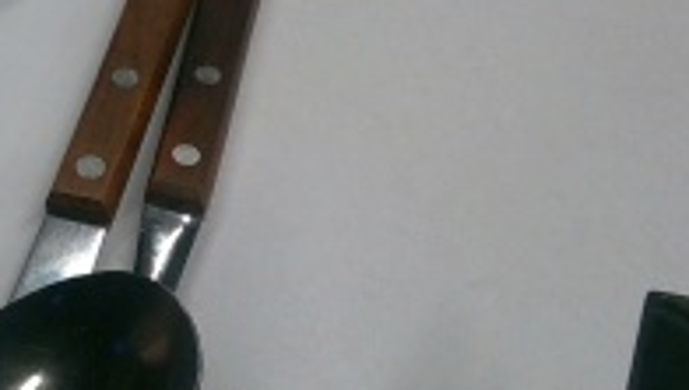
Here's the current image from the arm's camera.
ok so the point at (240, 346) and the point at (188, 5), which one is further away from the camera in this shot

The point at (188, 5) sits farther back.

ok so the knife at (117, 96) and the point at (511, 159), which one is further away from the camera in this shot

The point at (511, 159) sits farther back.

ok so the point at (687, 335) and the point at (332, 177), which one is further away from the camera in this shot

The point at (332, 177) sits farther back.

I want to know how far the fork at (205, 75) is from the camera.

About 17.6 centimeters from the camera.

